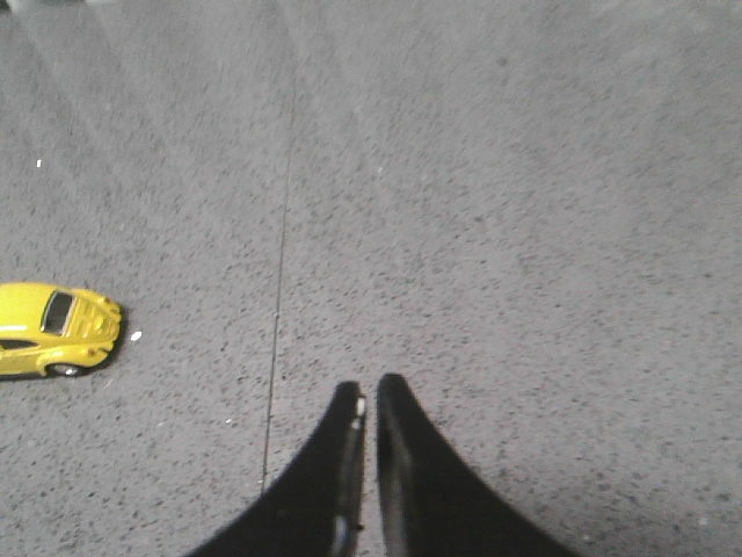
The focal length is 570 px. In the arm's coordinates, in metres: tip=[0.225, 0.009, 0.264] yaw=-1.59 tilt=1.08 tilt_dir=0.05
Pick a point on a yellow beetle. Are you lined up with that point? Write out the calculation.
Yellow beetle: pixel (60, 331)
Where the gripper would land, going straight down: below the picture
Offset right in the picture ~ -0.181 m
Offset up in the picture ~ 0.120 m
Picture right, in the arm's axes = (cos(yaw), sin(yaw)) = (cos(-1.59), sin(-1.59)) = (-0.019, -1.000)
Picture up, in the arm's axes = (-sin(yaw), cos(yaw)) = (1.000, -0.019)
Move = offset right * picture right + offset up * picture up = -0.181 * (-0.019, -1.000) + 0.120 * (1.000, -0.019) = (0.123, 0.179) m
Goal = tip + move = (0.225, 0.009) + (0.123, 0.179) = (0.348, 0.188) m
Length of the move = sqrt(0.123**2 + 0.179**2) = 0.217 m
Lined up (within 0.02 m)? 0.217 >= 0.02, so no
